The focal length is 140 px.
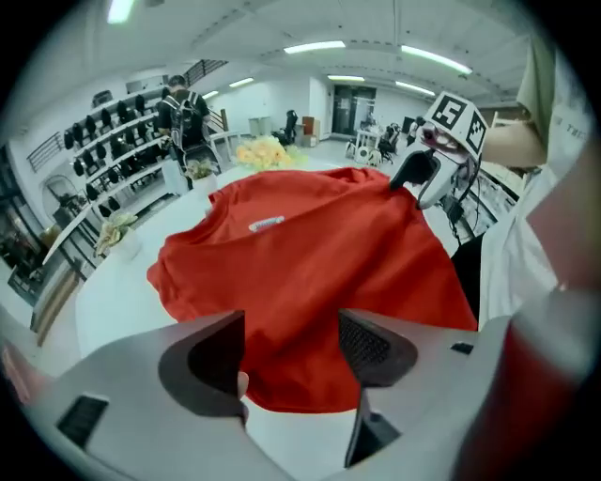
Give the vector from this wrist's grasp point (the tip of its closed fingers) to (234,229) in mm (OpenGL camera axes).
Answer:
(-106, 70, -99)

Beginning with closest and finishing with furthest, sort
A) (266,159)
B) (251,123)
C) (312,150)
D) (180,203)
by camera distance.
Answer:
(180,203), (266,159), (312,150), (251,123)

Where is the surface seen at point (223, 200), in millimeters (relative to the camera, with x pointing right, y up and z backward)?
(-143, 78, -252)

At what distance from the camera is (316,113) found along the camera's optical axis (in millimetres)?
4139

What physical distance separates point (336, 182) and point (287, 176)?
102mm

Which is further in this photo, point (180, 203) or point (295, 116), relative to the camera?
point (295, 116)

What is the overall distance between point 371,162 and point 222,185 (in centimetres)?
392.7

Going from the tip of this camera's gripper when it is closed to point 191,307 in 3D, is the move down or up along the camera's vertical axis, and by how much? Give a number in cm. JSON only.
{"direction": "down", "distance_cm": 2.8}

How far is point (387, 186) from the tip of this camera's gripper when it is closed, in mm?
267

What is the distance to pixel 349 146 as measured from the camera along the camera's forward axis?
11.004 ft

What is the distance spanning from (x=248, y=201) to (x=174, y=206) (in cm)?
21.5

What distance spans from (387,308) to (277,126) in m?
6.301

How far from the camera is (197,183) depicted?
0.277 meters

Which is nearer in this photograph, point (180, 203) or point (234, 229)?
point (234, 229)

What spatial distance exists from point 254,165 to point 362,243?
0.400 meters

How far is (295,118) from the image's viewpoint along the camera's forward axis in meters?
2.800

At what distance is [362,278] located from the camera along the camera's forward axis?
14.6cm

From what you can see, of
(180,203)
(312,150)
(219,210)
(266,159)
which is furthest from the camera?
(312,150)

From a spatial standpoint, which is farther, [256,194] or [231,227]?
[256,194]

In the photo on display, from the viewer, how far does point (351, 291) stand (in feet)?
0.458

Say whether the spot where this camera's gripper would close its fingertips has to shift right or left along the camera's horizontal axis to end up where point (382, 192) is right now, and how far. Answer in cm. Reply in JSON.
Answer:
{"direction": "right", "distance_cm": 15.2}

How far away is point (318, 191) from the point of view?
0.877 ft

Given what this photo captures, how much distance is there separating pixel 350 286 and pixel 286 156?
44.0 centimetres

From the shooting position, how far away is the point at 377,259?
156mm

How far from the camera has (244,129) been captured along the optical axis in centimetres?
495.1

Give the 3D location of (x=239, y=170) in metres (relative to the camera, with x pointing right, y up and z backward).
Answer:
(-0.187, 0.229, -0.416)

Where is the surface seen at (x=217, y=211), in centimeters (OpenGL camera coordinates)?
(-14.2, 5.1, -22.9)
